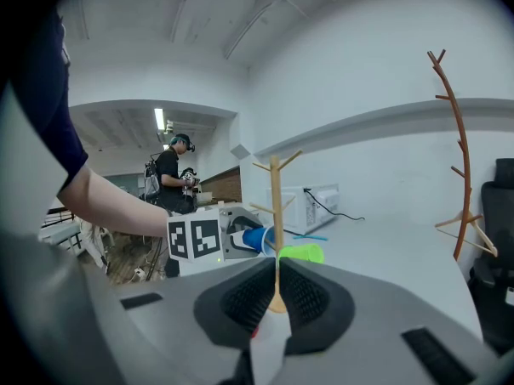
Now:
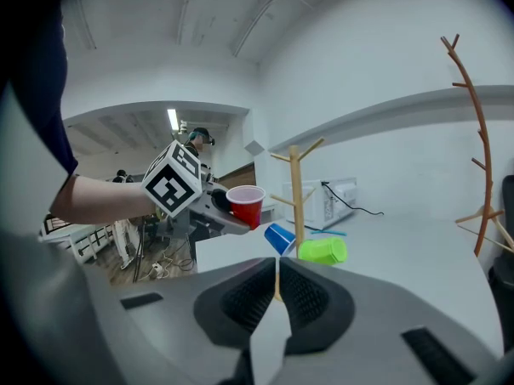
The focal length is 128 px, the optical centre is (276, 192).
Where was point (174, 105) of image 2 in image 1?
[161, 105]
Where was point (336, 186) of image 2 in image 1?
[318, 193]
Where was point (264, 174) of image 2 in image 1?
[248, 179]
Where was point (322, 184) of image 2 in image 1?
[304, 190]
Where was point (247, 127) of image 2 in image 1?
[234, 130]
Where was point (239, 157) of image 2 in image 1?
[225, 160]
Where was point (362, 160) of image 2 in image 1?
[345, 167]
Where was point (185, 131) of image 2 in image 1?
[171, 131]
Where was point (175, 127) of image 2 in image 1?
[161, 127]
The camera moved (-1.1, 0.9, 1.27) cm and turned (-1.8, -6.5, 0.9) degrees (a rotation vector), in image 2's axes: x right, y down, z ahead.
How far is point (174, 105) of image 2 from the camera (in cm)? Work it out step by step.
Same point in image 1: (161, 105)
Lens distortion: too large to triangulate
Depth by eye ≈ 116.9 cm
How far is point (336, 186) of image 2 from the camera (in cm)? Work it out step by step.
Same point in image 1: (318, 193)
Lens distortion: small
Corrected for the turn = (318, 193) rotated by (1.8, 6.5, -0.9) degrees = (335, 188)
Disparity in y = 188 − 186 = 2 px, too small to triangulate
Depth by eye ≈ 63.8 cm
